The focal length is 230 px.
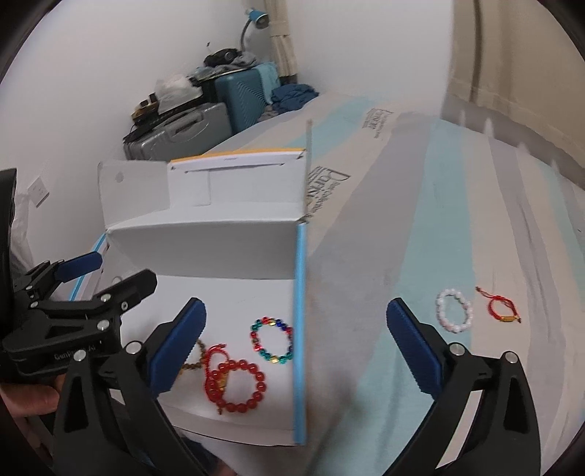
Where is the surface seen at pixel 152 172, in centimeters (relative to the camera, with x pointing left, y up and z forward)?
(32.8, 14.8, 41.2)

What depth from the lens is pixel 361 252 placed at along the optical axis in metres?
0.370

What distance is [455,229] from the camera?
0.394 meters

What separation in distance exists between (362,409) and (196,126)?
97.4 centimetres

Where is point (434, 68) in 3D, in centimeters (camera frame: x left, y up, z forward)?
(-63.5, 79.1, 67.4)

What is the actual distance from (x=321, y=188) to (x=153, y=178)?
39.3cm

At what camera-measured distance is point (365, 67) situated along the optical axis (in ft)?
2.797

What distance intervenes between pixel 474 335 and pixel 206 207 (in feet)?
1.896

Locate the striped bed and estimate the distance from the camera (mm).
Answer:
[457,220], 415 mm

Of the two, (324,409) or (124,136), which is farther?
(124,136)

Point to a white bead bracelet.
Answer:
[454, 309]

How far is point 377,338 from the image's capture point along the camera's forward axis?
266mm

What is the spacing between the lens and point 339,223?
42.4cm

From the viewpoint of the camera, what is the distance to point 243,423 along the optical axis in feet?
0.645

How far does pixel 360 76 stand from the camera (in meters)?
0.900

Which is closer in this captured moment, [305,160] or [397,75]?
[305,160]

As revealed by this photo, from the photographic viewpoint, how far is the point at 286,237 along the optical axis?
0.278 m

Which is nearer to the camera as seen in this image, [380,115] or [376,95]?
[380,115]

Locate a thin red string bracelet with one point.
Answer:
(502,311)

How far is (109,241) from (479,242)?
712 mm
